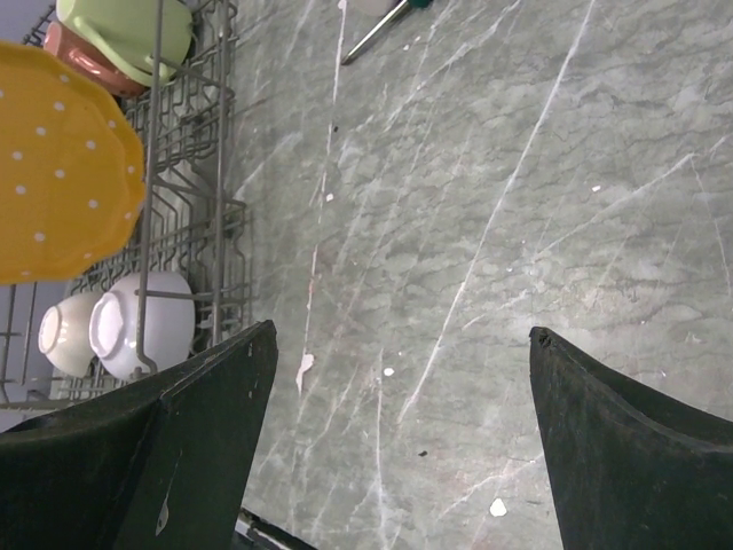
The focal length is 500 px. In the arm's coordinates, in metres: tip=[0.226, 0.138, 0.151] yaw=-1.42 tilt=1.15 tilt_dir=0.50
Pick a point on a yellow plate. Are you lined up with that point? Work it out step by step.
Yellow plate: at (33, 148)
Spot straight below the gripper: (573, 343)
Offset right in the image: about -0.388 m
Offset up in the image: about 0.161 m
Image right, in the arm's axes = (cos(yaw), sin(yaw)) = (cos(-1.42), sin(-1.42)) = (0.150, -0.989)
Image up, in the arm's axes = (-sin(yaw), cos(yaw)) = (0.989, 0.150)
Move = offset right * image right + offset up * image up = -0.388 * (0.150, -0.989) + 0.161 * (0.989, 0.150) = (0.101, 0.408) m
Goal = tip + move = (0.226, 0.138) + (0.101, 0.408) = (0.327, 0.546) m
Distance to move = sqrt(0.101^2 + 0.408^2) = 0.420 m
Lined up (within 0.02 m)? 0.420 >= 0.02, so no
